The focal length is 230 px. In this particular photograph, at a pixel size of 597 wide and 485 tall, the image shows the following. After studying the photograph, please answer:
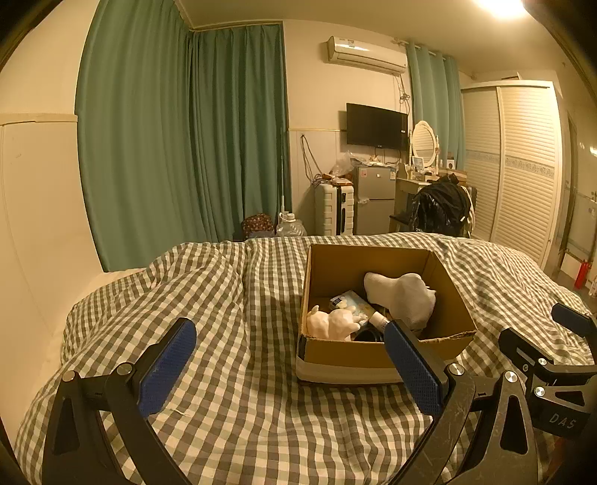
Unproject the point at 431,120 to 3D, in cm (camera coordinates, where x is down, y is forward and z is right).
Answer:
(-153.0, 197.4, 161.2)

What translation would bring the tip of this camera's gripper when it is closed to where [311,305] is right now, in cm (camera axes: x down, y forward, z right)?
(5.8, 26.3, 3.3)

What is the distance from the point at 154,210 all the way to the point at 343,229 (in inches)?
58.06

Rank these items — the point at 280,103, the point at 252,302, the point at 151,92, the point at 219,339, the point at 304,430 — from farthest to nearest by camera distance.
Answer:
the point at 280,103
the point at 151,92
the point at 252,302
the point at 219,339
the point at 304,430

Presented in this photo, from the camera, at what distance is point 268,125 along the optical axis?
186.6 centimetres

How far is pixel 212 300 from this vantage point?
0.333 metres

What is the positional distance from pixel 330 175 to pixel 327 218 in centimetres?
51.2

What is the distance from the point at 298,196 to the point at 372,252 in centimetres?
194.4

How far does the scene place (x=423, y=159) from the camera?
1897 millimetres

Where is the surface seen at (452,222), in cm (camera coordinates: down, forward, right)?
(-19.1, 120.0, 102.5)

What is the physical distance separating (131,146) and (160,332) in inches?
40.72

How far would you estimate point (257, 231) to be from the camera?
213.6cm

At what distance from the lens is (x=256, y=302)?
1.263ft

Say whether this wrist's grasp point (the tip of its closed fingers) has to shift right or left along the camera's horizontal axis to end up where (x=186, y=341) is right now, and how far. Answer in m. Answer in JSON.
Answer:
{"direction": "left", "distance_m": 0.046}

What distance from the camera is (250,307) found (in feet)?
1.235

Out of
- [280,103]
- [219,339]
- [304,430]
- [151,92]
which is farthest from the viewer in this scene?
[280,103]

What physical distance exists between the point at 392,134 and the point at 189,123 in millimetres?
2006

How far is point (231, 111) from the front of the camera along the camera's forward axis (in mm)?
1741

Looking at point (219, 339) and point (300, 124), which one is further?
point (300, 124)

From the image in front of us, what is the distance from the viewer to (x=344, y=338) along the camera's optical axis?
26.7cm

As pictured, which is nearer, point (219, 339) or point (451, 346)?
point (451, 346)

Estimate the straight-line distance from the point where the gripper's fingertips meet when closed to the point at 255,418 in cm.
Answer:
15.4

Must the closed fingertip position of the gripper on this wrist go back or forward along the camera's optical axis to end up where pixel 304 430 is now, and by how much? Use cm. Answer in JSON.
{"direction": "forward", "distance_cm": 5.7}

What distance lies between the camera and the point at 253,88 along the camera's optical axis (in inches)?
67.36

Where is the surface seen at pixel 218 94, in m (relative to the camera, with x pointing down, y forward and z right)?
(-1.416, 1.621, -0.670)

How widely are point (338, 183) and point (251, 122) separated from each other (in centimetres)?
97.8
